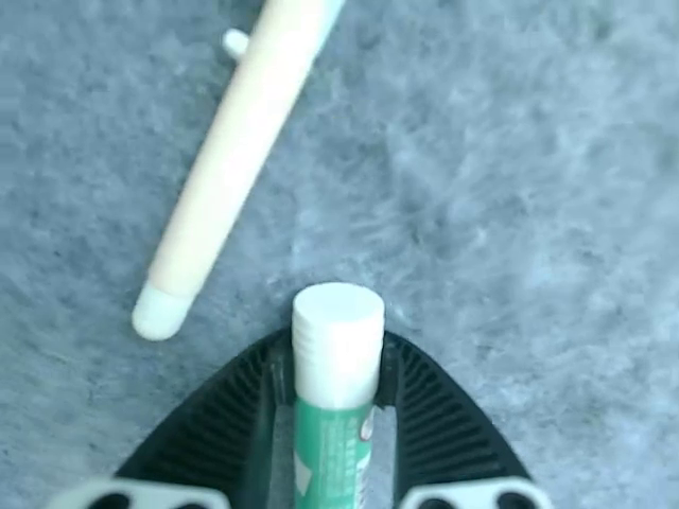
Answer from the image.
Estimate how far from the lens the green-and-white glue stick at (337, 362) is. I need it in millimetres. around 100 mm
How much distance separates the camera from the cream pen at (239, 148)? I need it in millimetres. around 92 mm
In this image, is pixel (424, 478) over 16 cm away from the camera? no
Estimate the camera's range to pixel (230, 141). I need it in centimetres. around 9.2 cm
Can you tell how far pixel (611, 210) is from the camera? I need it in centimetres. around 10.4 cm
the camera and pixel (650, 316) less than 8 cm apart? no
